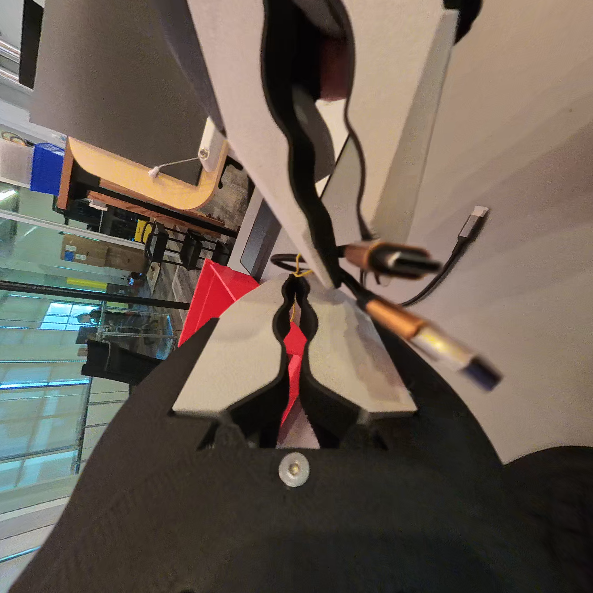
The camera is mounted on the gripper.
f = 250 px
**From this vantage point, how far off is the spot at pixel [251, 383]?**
About 0.07 m.

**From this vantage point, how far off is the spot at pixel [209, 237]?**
About 3.04 m.

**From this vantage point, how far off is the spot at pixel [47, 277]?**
About 4.52 m.

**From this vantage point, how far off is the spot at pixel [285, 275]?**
About 0.12 m.

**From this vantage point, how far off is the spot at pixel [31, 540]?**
About 3.34 m.

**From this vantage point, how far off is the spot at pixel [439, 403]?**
About 0.06 m.

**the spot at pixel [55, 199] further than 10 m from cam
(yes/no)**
No.

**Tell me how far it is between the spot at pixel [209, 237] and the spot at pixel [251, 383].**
Best guess: 3.23 m.

